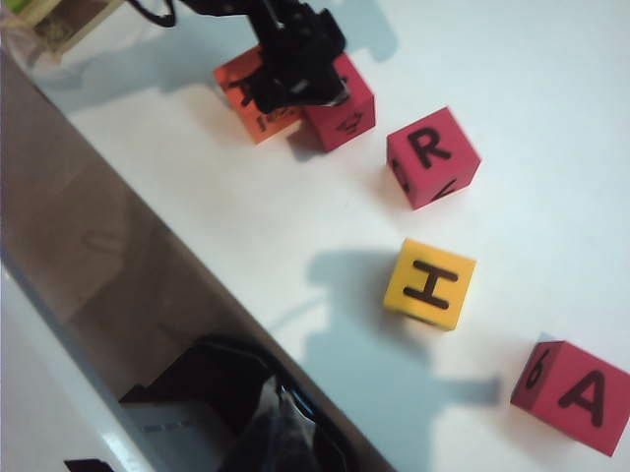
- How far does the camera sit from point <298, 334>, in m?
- 0.359 m
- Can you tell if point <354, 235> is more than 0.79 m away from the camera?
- No
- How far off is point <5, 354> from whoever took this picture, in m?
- 0.398 m
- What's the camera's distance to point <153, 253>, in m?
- 1.243 m
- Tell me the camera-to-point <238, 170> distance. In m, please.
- 0.402 m
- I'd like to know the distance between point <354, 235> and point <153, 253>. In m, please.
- 1.001 m
